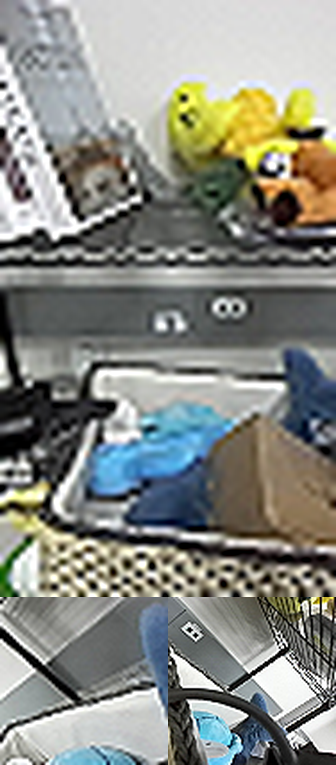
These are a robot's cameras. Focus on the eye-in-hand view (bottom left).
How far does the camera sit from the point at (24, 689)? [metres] About 0.965 m
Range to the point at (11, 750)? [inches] About 14.3 in
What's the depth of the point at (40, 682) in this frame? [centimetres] About 88.4 cm
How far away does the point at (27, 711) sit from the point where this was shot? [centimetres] About 105.2 cm
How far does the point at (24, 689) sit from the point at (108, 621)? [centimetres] About 46.9 cm
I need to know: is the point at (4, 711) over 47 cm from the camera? Yep
